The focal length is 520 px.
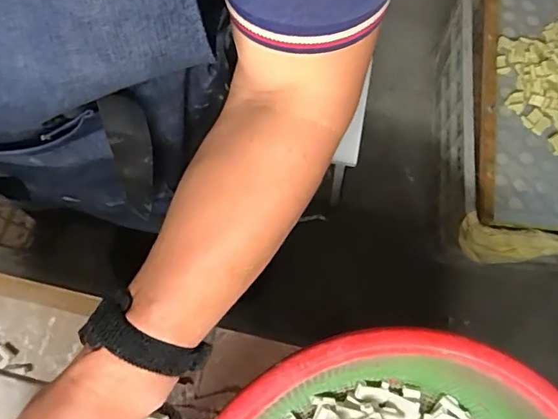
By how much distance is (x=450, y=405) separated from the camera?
58.2 centimetres

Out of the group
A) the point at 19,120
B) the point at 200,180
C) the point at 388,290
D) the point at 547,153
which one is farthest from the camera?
the point at 388,290

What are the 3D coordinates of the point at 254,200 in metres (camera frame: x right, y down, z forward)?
(-0.013, -0.006, 0.307)

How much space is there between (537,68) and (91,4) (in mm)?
1001

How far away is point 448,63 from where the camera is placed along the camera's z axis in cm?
120.2

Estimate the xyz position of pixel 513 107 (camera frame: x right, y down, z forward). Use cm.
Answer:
(47.2, -20.4, 99.4)

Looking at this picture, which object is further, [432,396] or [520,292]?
[520,292]

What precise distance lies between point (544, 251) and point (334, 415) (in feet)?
2.03

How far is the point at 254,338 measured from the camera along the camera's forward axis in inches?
25.61

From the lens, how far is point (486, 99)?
0.98 meters

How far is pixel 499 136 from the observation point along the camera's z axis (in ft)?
3.23

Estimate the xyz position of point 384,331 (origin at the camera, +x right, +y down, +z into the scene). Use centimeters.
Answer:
(10.2, 11.5, 48.5)

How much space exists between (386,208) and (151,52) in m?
1.16

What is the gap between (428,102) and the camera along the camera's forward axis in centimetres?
135.7

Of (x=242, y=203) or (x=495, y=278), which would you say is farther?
(x=495, y=278)

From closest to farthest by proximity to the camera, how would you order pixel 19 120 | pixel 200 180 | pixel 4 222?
1. pixel 19 120
2. pixel 200 180
3. pixel 4 222

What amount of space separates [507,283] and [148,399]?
3.501ft

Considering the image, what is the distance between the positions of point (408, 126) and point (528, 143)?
0.44 metres

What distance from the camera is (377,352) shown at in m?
0.48

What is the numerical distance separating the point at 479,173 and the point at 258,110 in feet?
2.45

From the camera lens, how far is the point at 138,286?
12.74 inches

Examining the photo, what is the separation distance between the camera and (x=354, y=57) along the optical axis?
0.930ft

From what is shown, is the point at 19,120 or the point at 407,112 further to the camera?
the point at 407,112
